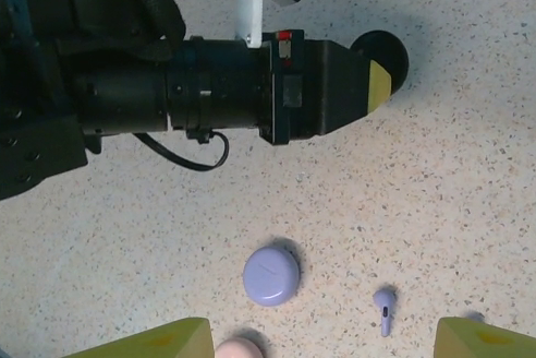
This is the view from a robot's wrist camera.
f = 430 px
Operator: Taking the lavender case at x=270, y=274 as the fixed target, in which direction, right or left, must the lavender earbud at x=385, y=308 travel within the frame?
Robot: Left
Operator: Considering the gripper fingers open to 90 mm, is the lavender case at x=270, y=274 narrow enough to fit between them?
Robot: Yes
